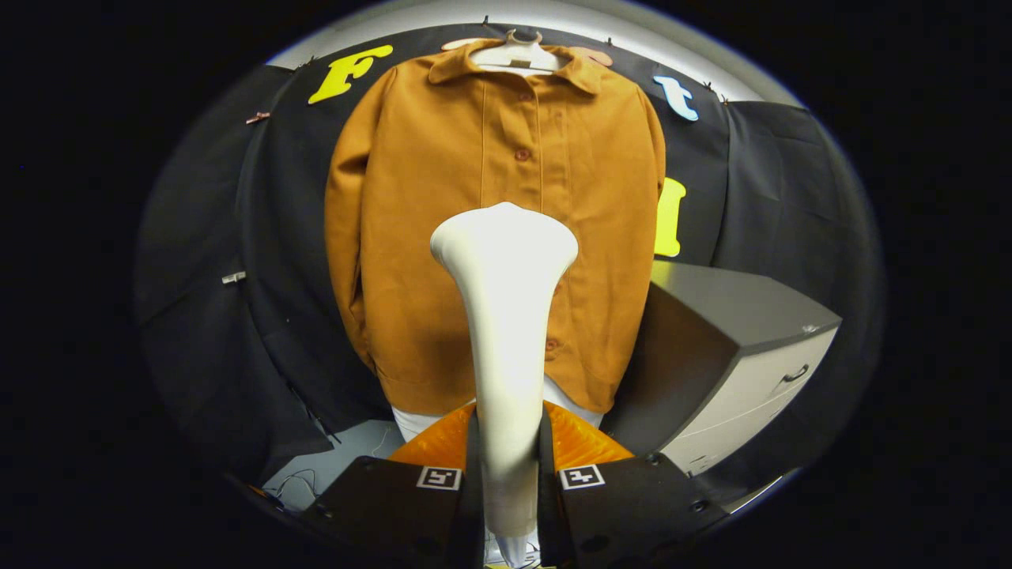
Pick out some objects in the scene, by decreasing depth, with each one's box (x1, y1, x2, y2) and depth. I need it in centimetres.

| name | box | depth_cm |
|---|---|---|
| yellow letter | [655, 178, 686, 257] | 74.8 |
| brown button jacket | [324, 39, 666, 415] | 22.6 |

